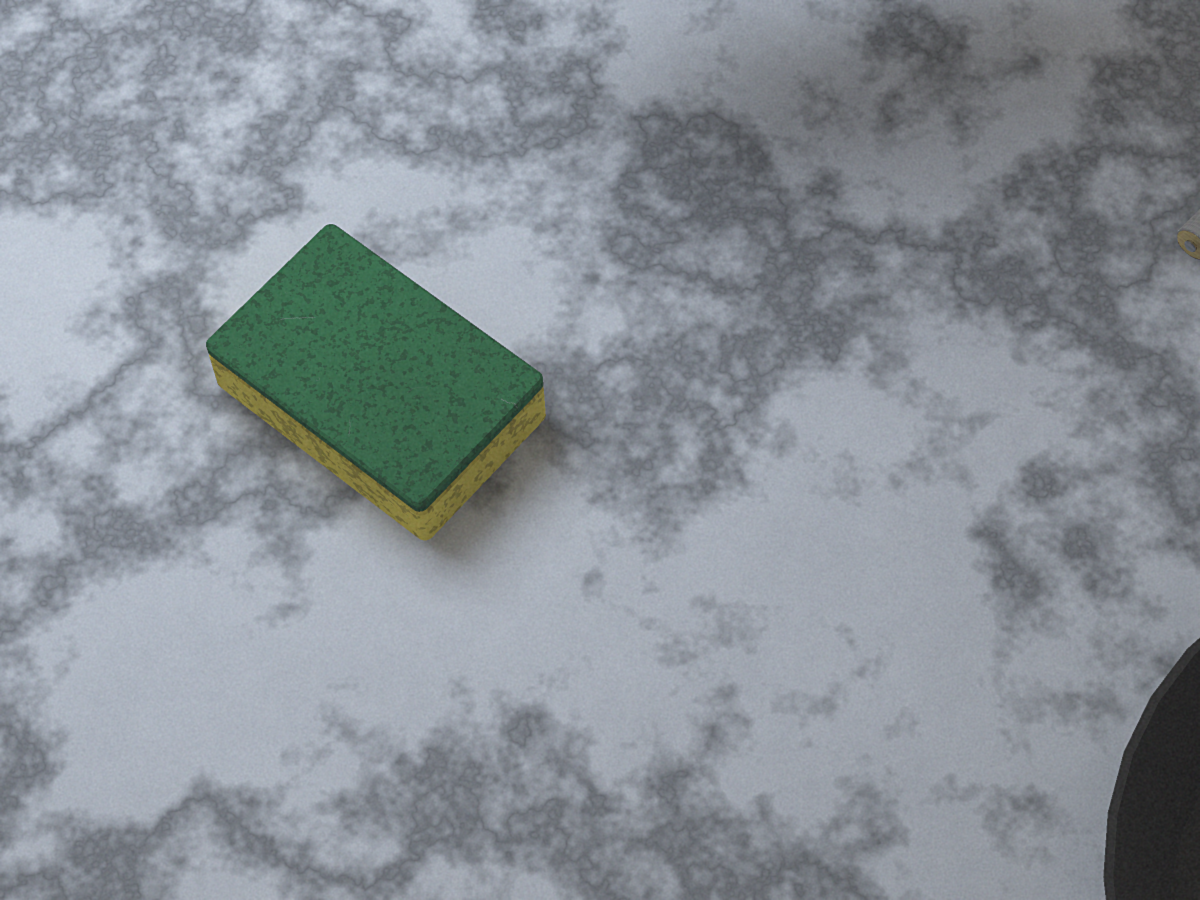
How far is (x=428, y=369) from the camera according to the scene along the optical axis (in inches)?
35.11

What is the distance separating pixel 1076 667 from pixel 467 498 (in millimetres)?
215

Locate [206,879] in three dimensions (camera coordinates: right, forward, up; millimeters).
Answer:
(-127, 838, -139)

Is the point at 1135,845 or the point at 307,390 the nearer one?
the point at 1135,845

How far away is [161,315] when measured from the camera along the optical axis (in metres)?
0.938

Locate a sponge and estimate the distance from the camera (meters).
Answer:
[378, 380], 0.890 meters

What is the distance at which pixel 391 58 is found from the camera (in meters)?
0.990

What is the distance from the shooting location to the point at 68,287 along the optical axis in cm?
94.4

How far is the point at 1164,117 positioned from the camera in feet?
3.183

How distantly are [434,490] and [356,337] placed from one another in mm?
66

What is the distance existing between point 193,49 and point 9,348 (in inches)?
5.65

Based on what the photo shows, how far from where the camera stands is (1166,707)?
32.13 inches

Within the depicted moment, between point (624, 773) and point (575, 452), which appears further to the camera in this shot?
point (575, 452)

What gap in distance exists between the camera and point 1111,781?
848mm

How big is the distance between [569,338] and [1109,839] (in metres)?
0.269

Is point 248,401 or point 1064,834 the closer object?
point 1064,834

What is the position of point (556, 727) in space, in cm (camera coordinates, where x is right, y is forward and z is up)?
(-1.4, 86.1, -9.2)

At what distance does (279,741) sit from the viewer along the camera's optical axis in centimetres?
86.0
